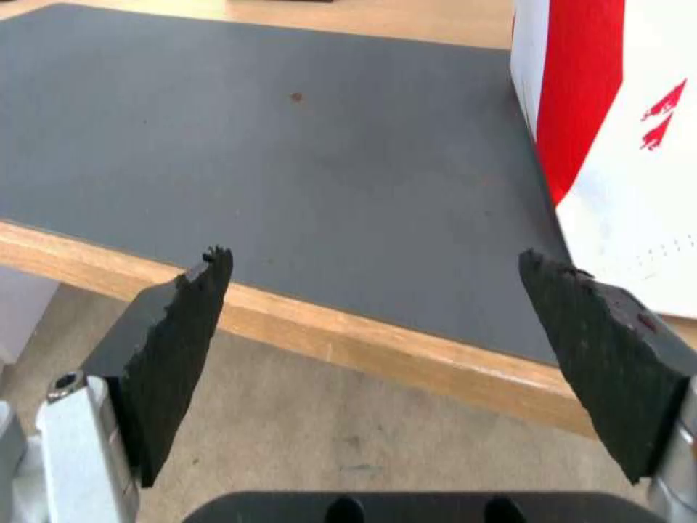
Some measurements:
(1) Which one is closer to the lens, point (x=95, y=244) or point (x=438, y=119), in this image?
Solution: Point (x=95, y=244), by the look of it.
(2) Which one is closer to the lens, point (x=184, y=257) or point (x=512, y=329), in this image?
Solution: Point (x=512, y=329), by the look of it.
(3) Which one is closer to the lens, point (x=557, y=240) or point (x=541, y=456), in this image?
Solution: Point (x=557, y=240), by the look of it.
